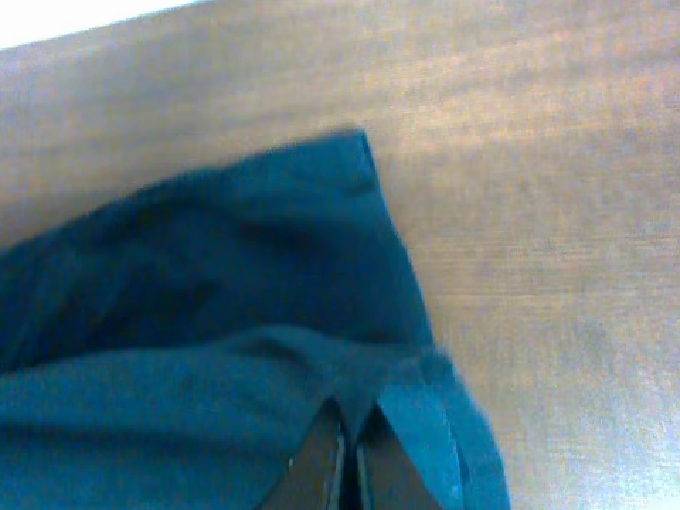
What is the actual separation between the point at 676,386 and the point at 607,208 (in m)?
0.095

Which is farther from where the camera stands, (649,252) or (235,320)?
(235,320)

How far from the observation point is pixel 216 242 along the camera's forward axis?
1.005ft

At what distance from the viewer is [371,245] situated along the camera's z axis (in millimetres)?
276

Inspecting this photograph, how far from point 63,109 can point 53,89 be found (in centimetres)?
2.5

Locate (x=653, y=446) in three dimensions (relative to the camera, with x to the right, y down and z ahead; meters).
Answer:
(0.152, 0.093, 0.218)

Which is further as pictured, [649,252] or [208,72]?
[208,72]

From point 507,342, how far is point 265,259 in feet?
0.500

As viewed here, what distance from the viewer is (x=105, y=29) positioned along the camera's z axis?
38.4 cm

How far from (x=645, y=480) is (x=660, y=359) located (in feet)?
0.193

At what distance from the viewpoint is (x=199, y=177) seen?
322mm

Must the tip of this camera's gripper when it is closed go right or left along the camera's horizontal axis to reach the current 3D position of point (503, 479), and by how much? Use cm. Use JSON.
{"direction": "right", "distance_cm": 8.2}

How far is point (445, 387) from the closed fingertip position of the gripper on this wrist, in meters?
0.167

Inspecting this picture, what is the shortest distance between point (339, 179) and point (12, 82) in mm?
326

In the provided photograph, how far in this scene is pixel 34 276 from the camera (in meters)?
0.338

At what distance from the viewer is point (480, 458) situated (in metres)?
0.236

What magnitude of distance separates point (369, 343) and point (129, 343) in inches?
6.39

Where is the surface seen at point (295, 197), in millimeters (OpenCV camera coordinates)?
(-29, -37, 297)

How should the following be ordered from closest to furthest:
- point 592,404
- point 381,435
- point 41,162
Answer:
point 381,435
point 592,404
point 41,162

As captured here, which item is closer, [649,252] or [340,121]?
[649,252]

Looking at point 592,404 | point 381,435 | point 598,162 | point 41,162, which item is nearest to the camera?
point 381,435

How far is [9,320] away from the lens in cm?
33.5

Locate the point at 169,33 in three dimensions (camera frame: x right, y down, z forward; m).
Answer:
(-0.135, -0.175, 0.363)

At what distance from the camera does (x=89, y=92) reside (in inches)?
14.78

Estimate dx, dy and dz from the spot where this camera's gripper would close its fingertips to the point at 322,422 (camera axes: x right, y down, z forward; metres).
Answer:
(-0.005, -0.005, -0.015)

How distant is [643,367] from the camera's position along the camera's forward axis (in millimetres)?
226

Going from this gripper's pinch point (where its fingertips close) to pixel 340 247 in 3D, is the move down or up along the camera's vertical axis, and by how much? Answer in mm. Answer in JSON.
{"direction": "up", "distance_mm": 39}
